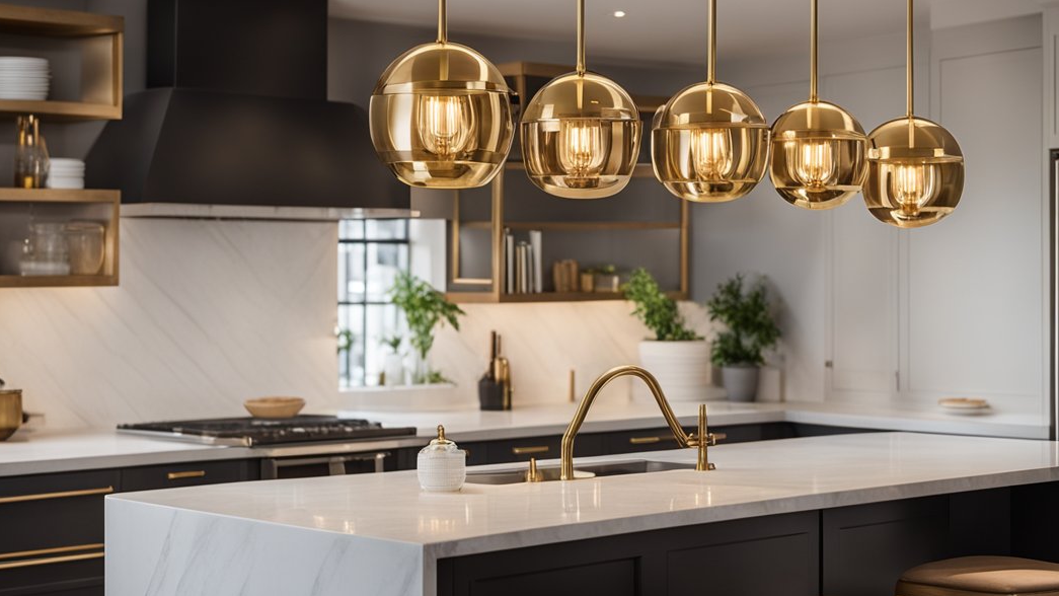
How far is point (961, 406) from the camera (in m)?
6.305
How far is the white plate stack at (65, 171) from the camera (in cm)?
528.9
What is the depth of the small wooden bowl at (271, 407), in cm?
585.5
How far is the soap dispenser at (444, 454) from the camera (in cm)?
360.5
